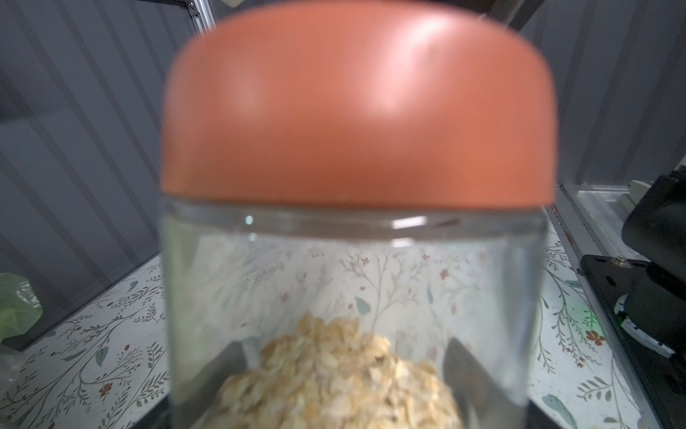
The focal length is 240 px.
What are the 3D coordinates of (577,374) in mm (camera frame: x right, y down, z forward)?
(223, 142, 227)

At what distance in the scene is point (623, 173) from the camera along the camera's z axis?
449 mm

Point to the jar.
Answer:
(353, 268)

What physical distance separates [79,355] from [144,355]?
0.333ft

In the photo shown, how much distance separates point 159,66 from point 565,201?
85.2cm

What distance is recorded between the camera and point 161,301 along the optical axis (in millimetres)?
388

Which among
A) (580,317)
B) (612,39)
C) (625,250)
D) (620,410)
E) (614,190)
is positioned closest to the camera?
(620,410)

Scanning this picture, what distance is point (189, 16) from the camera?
0.562 m

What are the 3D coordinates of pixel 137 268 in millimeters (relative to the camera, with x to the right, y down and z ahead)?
(-431, 107, 503)

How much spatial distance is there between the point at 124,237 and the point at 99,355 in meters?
0.235

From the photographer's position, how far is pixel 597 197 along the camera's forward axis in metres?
0.441

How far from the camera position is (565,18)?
1.221 feet

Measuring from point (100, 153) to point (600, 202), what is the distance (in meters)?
0.905

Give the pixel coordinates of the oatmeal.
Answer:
(334, 379)

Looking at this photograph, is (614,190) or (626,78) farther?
(614,190)

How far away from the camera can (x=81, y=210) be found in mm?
422

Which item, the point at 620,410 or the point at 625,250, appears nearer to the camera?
the point at 620,410

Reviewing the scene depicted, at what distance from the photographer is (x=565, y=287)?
302 mm

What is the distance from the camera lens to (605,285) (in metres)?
0.286
